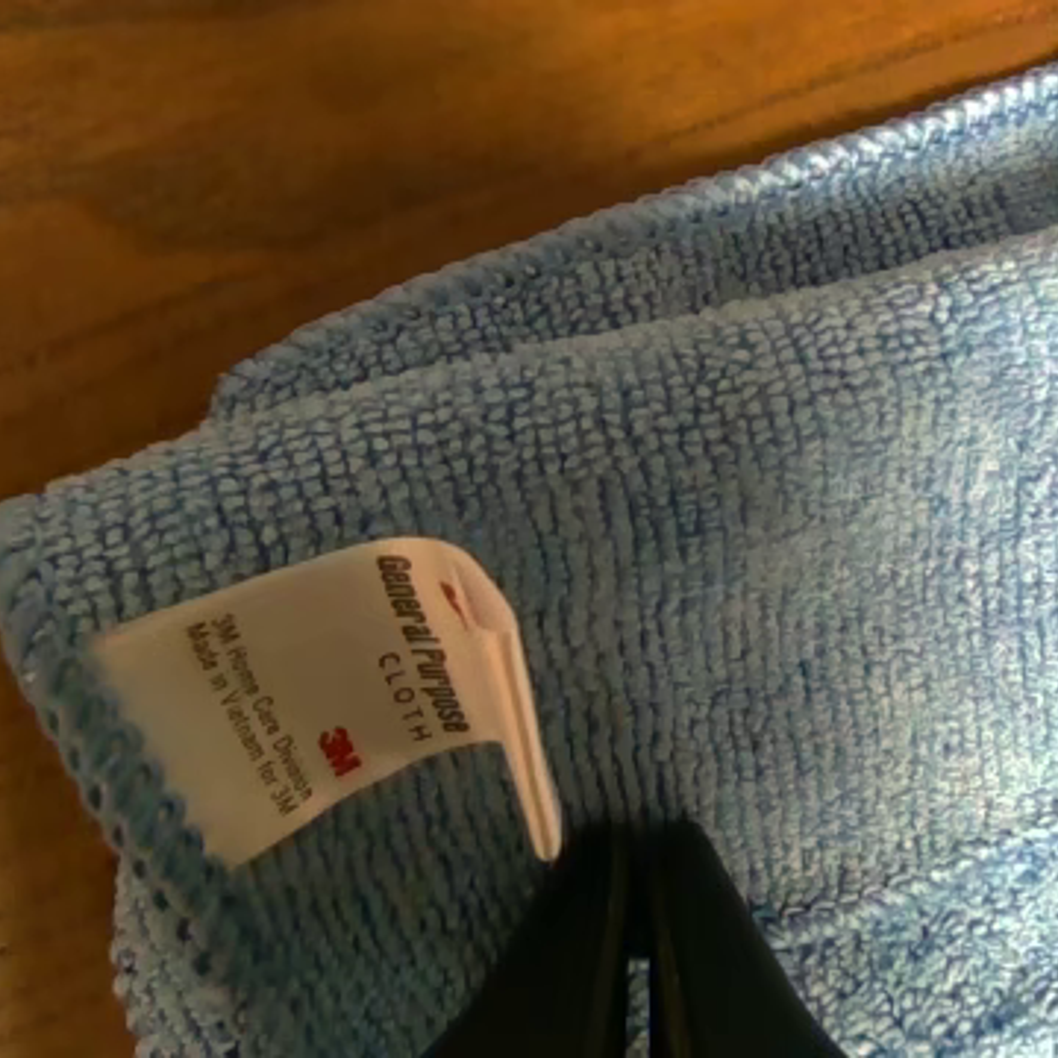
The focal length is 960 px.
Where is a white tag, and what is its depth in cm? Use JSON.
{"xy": [324, 674], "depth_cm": 7.9}
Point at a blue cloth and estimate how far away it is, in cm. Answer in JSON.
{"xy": [985, 451], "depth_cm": 9.0}
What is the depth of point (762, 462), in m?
0.085
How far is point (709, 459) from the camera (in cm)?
8.4
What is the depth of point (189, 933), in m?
0.081
